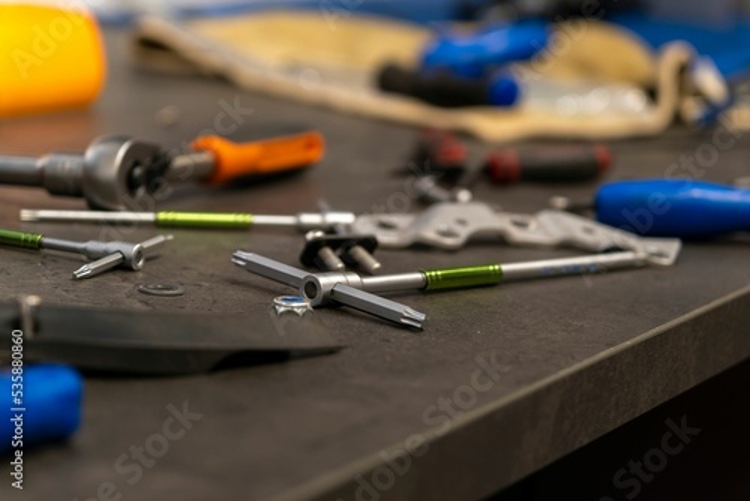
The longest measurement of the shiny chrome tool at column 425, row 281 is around 21 cm.
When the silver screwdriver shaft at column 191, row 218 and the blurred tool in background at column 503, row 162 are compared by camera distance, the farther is the blurred tool in background.
